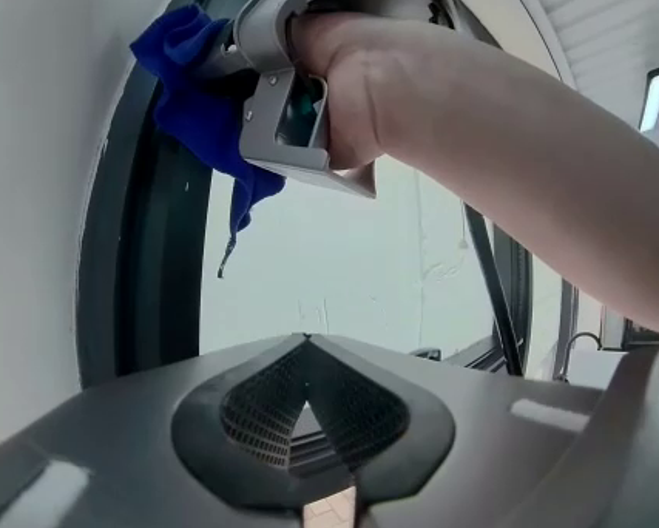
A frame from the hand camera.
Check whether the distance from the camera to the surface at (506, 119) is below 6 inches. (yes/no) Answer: yes
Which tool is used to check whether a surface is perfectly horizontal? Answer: A spirit level
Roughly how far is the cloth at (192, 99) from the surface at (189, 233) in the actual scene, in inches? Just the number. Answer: 4.2
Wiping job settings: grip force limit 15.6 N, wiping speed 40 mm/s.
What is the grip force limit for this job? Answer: 15.6 N
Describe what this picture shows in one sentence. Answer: A close wrist-level view shows a person's arm reaching in with a grey hand-held device that holds a blue cloth, in front of a pale panel with a dark frame, with black gripper parts at the bottom.
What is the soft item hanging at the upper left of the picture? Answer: A blue cloth
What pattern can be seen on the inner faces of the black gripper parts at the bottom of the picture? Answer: They have a grid-like pattern of small openings.
